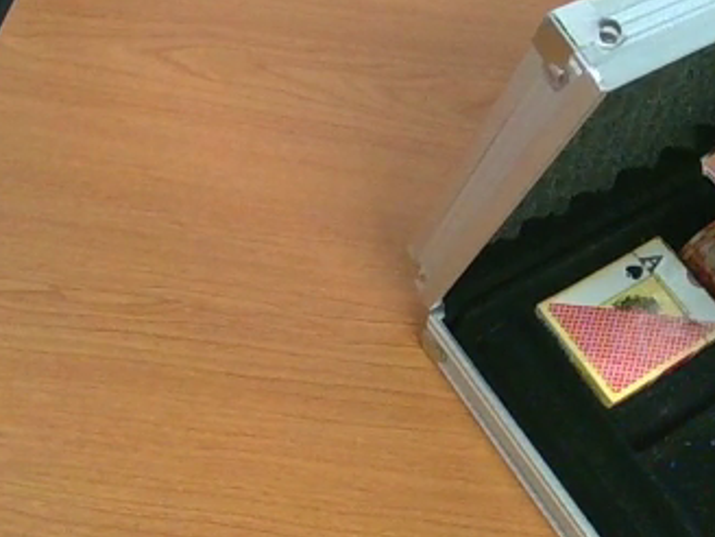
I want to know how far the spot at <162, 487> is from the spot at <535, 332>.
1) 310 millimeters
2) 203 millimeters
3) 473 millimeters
2
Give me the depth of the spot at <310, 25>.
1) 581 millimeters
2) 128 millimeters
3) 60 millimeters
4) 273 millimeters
1
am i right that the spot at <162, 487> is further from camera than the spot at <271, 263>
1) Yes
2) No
2
